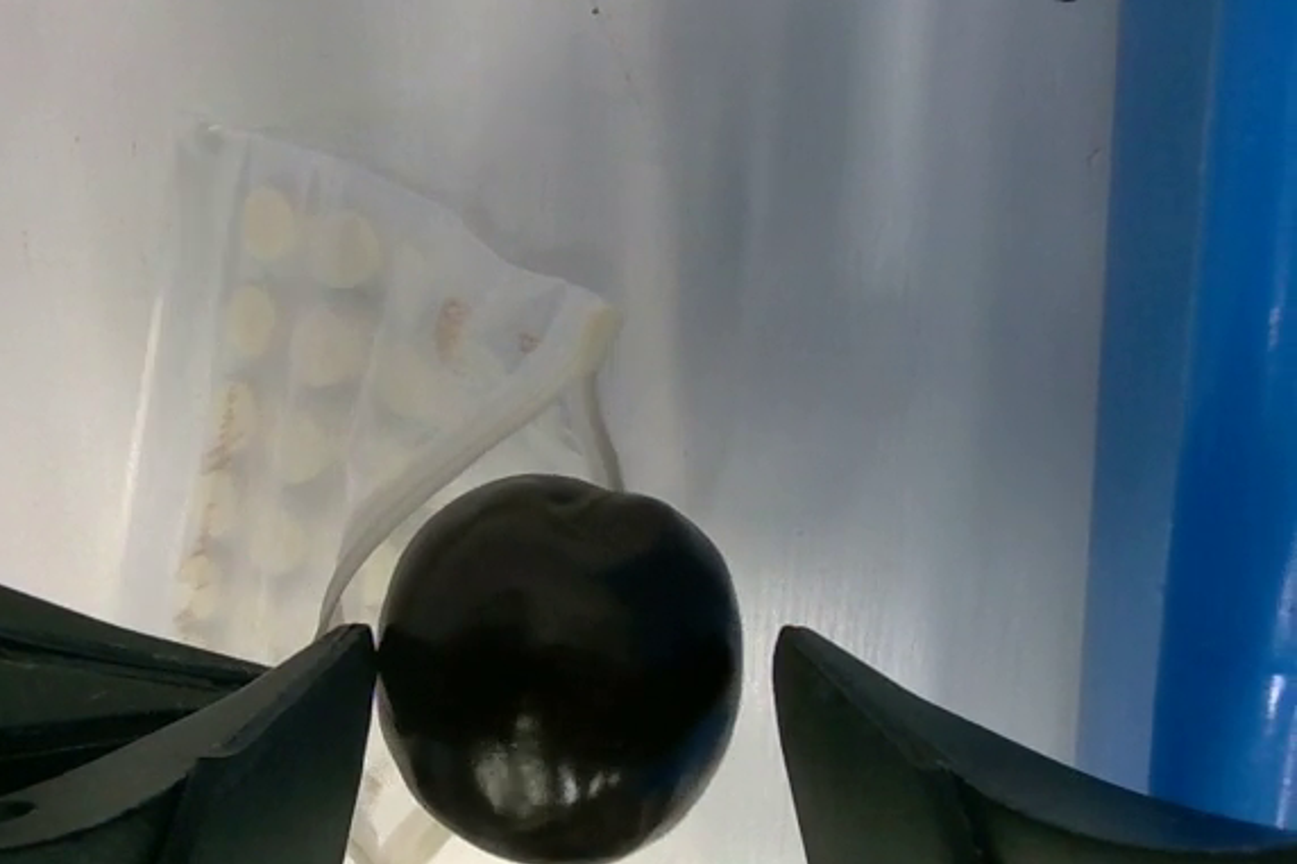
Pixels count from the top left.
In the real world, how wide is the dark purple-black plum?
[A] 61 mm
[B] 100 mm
A
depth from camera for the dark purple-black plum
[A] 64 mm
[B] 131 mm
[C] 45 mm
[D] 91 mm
B
